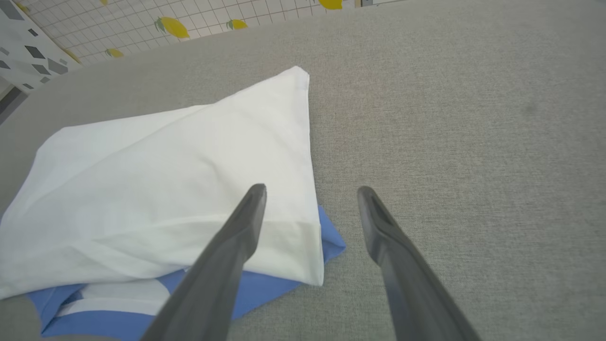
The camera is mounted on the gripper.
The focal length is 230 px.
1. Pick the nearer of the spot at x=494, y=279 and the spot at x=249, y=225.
the spot at x=249, y=225
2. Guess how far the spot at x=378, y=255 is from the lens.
around 0.081 meters
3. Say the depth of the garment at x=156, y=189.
around 0.181 meters
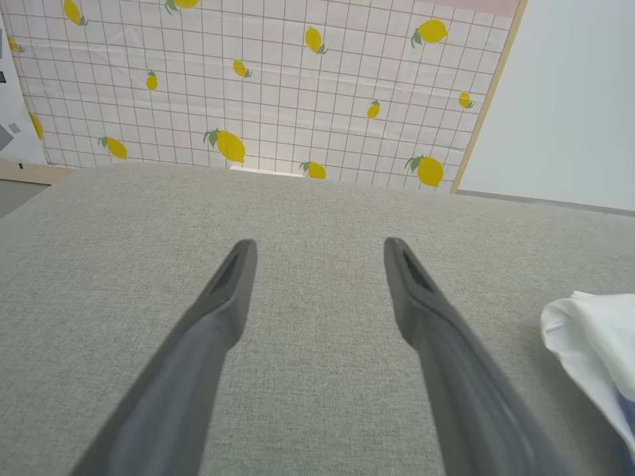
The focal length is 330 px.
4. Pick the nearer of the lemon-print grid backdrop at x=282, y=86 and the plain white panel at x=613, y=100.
the lemon-print grid backdrop
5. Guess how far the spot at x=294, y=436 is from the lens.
around 0.172 meters
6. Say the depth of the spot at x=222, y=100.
around 0.823 meters
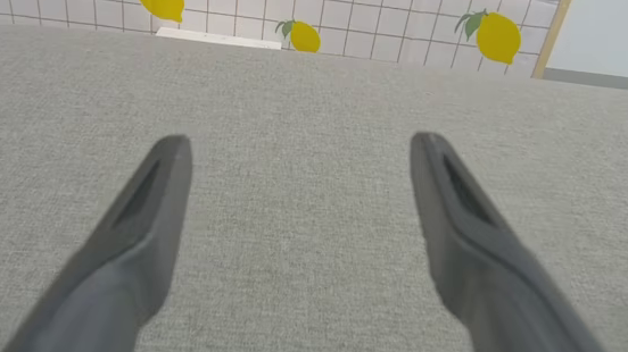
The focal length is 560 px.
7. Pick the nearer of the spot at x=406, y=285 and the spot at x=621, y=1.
the spot at x=406, y=285
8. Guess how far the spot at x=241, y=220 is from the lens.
around 0.270 meters
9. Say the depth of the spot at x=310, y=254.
around 0.259 meters
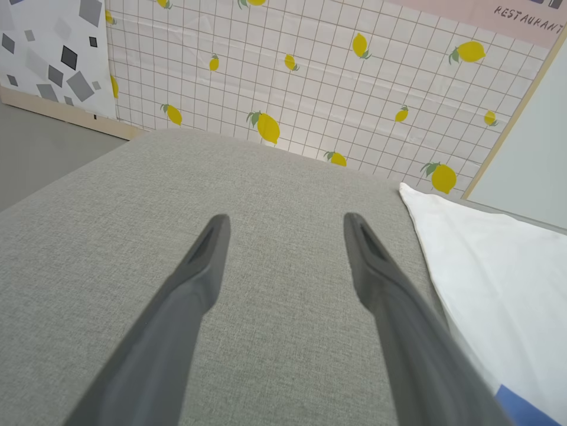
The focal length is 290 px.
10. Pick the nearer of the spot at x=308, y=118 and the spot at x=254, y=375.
the spot at x=254, y=375
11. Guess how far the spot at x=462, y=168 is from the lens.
around 0.878 meters
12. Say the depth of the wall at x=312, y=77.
around 0.819 meters
